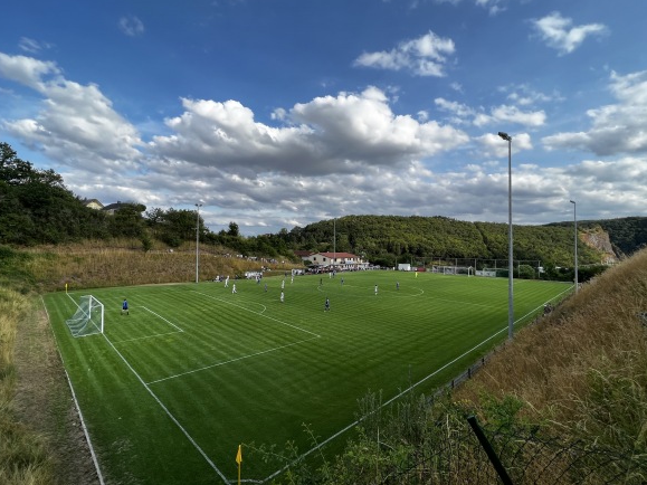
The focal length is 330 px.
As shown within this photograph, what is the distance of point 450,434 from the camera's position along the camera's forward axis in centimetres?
553

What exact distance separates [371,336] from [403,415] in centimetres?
1478

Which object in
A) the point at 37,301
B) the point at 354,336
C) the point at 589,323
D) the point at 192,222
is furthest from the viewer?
the point at 192,222

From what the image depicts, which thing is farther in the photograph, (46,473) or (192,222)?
(192,222)

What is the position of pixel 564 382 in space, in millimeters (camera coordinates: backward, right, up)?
(-6522, 4728, -2753)

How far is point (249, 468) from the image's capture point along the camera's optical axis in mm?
8951

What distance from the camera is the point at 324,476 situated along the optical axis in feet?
16.3

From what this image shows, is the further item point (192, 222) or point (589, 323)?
point (192, 222)

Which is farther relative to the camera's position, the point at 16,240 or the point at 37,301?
the point at 16,240

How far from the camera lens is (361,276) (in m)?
63.3

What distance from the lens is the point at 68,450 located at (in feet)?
31.5

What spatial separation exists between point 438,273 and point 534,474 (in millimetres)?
75430

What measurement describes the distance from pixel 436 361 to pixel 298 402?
27.2 ft

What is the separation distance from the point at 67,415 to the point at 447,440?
42.3 ft

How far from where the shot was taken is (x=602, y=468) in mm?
3850

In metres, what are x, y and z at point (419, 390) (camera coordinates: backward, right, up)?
(-13.87, 3.99, -6.16)

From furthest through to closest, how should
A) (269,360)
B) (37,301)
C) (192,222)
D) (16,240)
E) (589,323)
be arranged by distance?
1. (192,222)
2. (16,240)
3. (37,301)
4. (269,360)
5. (589,323)

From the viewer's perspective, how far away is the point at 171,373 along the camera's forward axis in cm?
1517

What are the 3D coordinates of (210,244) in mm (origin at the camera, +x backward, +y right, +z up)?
(-77204, -26062, -464)

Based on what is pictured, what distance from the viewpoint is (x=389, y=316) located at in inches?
1085

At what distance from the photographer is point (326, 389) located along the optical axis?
45.0ft

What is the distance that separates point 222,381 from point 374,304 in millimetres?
21048

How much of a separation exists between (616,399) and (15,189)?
2920 inches
